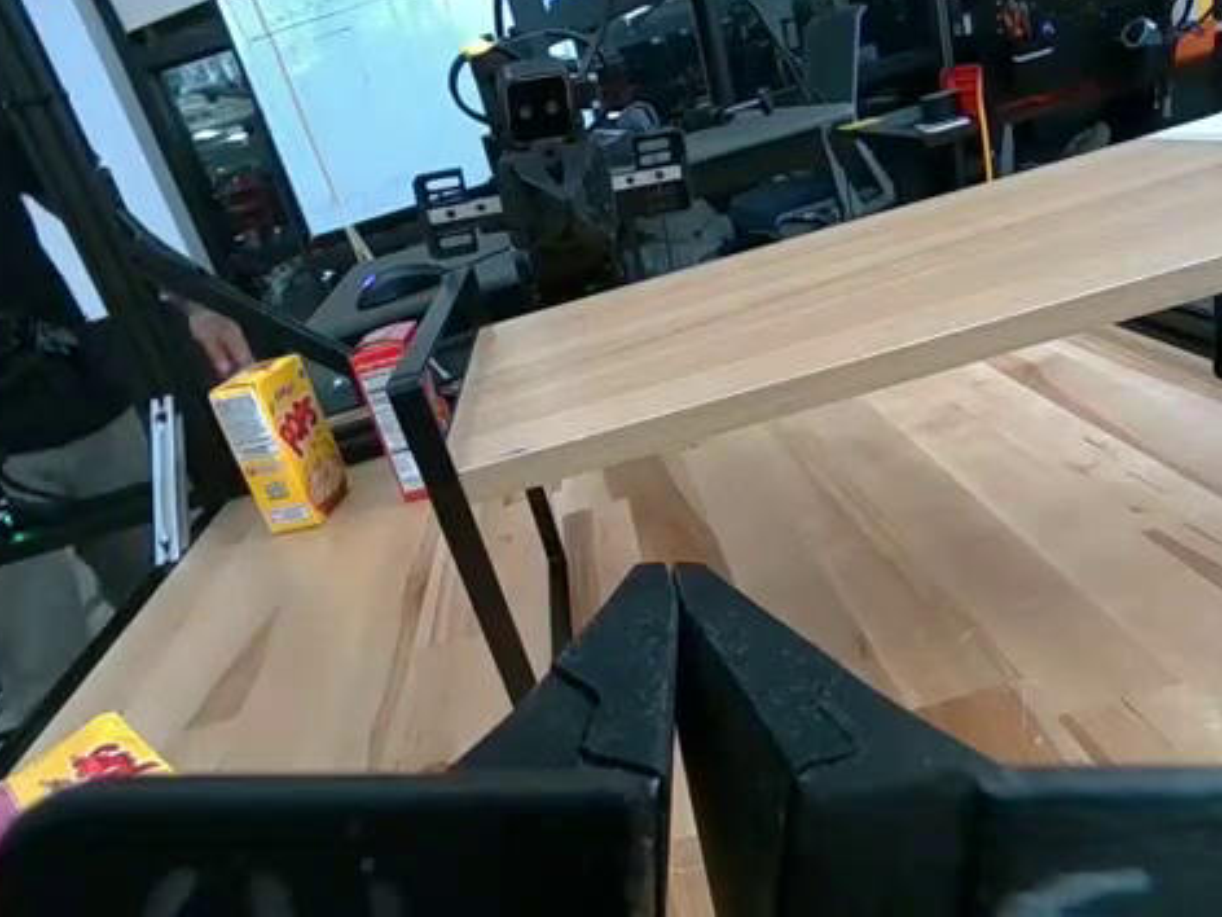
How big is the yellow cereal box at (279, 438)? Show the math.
True size ≈ 12.9 cm
Edge pixels: (251, 369), (314, 525)
Size in pixels = √((314 − 251)² + (525 − 369)²) = 168 px
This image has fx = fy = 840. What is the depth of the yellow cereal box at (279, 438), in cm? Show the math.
Depth = focal length × true size / size in pixels = 840 × 12.9 / 168 = 64.5 cm
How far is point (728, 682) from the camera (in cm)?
7.5
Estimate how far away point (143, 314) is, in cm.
70.9
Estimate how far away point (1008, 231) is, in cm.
33.7
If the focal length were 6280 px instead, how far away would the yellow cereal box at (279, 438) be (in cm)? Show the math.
Depth = focal length × true size / size in pixels = 6280 × 12.9 / 168 = 482.2 cm
